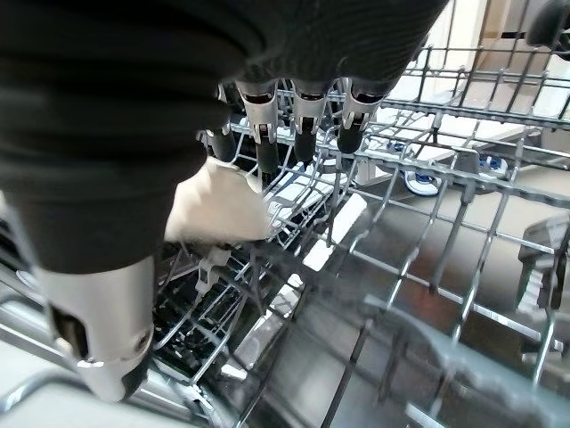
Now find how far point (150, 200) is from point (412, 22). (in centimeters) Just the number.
8.3
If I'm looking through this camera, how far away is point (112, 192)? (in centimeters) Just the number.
6.1
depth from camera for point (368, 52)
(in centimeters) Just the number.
8.4
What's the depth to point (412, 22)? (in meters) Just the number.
0.075
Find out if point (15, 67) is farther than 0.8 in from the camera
Yep.
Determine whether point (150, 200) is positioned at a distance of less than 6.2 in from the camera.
Yep.
